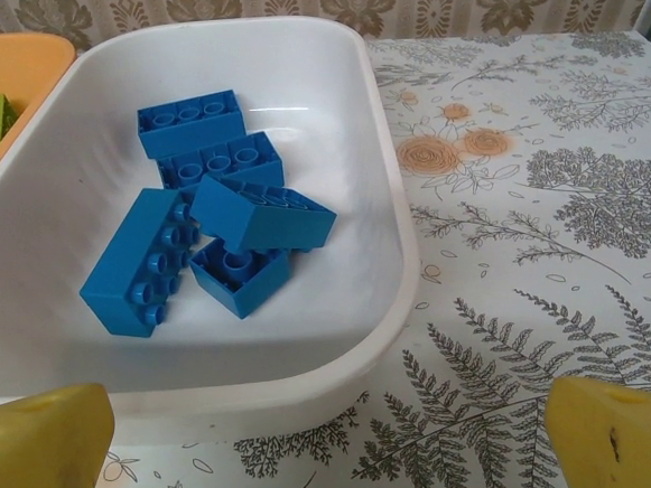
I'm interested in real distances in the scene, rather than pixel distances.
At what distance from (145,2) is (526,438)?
1.439 feet

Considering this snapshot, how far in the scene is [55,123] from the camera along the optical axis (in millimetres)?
210

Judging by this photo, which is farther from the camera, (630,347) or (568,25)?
(568,25)

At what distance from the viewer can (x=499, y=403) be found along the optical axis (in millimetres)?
172

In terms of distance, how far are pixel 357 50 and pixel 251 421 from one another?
19.1 centimetres

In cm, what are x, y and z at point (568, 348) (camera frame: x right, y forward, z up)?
(10.4, 18.6, -4.5)

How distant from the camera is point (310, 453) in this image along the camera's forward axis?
0.534ft

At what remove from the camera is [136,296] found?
177mm

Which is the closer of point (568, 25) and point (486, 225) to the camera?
point (486, 225)

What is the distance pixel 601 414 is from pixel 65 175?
0.761ft

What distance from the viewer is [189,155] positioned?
24.8 cm

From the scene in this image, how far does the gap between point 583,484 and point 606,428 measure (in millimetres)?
16

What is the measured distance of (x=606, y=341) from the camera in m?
0.187

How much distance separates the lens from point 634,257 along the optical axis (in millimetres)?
216

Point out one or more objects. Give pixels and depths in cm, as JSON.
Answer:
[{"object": "white container", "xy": [398, 230], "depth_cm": 14.7}]

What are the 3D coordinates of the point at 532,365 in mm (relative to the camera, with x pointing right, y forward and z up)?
(86, 182, -51)

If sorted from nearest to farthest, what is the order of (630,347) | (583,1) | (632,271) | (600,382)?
(600,382) → (630,347) → (632,271) → (583,1)

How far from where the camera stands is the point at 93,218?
0.233 meters
